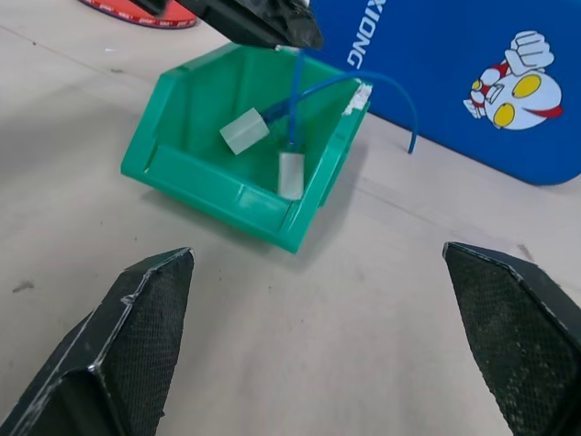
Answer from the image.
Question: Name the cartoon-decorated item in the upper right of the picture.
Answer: A blue mat or pad

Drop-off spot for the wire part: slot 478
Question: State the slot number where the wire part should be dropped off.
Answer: The wire part should be dropped off at slot 478.

Question: Depth estimate for the coupler at x=244, y=131, please. Use mm.
Answer: 257 mm.

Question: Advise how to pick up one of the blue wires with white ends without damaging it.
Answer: Grip it gently by its white end piece rather than pulling on the thin blue wire.

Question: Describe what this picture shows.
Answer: A robot gripper's dark fingers are over a pale work surface with a green plastic bin holding blue wires with white ends, next to a blue item with a cartoon figure on it.

